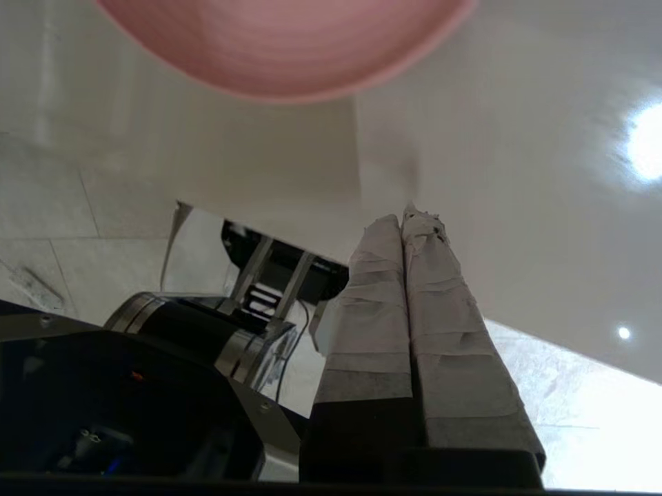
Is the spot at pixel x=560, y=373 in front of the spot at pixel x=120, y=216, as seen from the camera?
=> yes
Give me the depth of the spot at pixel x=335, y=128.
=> 19.6 cm
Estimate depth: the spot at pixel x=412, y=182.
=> 19.8 cm
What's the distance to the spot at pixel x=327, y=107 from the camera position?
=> 19.4 cm
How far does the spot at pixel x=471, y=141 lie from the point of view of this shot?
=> 18.6 cm
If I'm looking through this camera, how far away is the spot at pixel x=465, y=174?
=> 19.2 cm
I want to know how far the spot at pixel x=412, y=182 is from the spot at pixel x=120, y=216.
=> 140.1 cm
